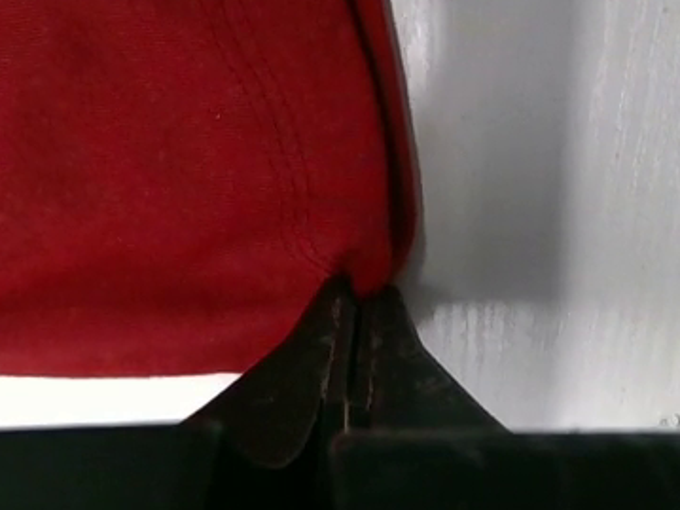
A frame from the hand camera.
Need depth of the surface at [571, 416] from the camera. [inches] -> Roughly 6.0 in.
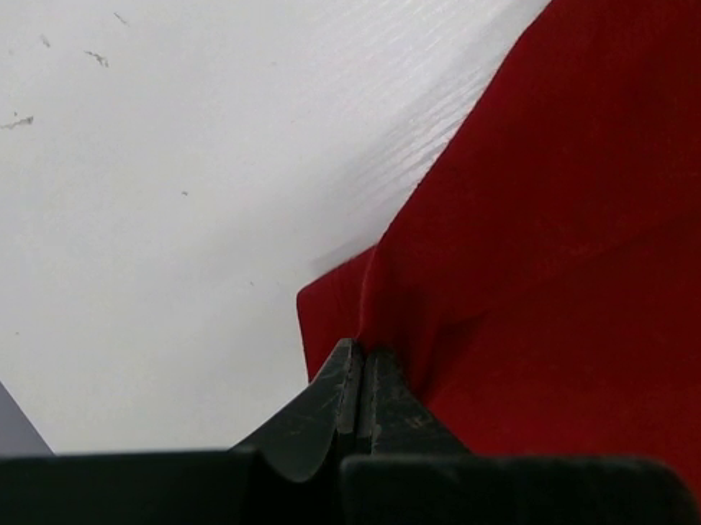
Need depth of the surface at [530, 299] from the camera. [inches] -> Roughly 7.4 in.
